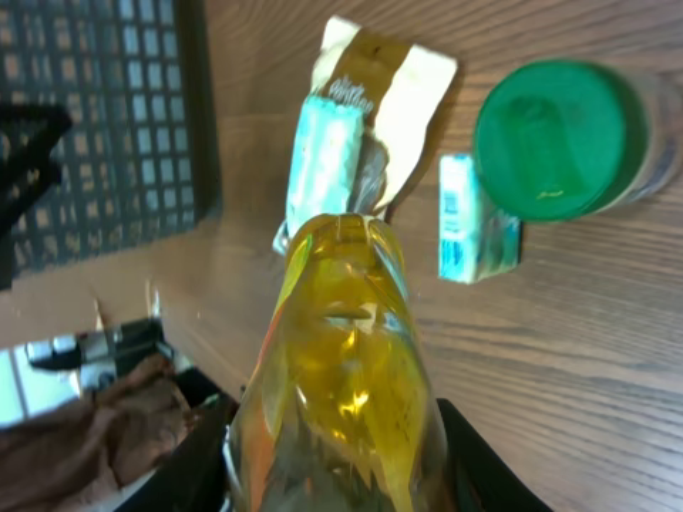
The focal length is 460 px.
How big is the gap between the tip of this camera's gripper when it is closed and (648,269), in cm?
21.8

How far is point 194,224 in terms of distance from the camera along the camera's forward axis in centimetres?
61.5

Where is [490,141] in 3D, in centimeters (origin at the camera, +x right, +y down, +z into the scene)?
(6.7, -5.2, 20.6)

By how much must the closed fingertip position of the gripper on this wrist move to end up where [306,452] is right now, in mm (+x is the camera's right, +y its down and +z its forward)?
(-7, -3, -22)

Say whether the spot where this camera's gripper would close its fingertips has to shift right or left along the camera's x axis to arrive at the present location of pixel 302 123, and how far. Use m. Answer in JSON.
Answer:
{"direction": "left", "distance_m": 0.033}

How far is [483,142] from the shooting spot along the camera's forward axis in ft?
0.685

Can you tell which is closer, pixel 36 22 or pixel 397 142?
pixel 397 142

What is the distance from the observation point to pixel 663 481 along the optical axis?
0.252m

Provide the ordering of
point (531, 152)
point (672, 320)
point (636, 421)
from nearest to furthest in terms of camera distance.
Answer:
1. point (531, 152)
2. point (672, 320)
3. point (636, 421)

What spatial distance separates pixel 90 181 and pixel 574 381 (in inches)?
19.82

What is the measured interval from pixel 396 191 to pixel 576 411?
192 mm

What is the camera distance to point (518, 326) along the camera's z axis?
307mm

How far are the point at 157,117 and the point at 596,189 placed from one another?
504mm

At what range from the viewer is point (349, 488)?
0.071 m

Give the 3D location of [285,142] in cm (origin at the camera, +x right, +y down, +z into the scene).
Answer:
(-5.9, -11.9, 48.6)

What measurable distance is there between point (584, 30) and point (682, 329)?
0.165 meters

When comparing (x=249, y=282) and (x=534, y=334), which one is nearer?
(x=534, y=334)

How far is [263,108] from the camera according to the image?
1.662 feet

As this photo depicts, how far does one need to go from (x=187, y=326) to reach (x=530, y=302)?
0.700 m

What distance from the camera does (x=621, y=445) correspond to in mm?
267

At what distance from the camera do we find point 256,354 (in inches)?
25.17

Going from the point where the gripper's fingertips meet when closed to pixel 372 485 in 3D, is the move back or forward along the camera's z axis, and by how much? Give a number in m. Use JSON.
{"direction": "back", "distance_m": 0.023}

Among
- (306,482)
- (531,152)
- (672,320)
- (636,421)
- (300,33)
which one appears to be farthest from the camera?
(300,33)

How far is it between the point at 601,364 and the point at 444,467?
0.233 metres

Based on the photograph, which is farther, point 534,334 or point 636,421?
point 534,334

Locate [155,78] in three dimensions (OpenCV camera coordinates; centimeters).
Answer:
(-21.5, -20.6, 53.5)

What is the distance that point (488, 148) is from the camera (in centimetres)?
20.7
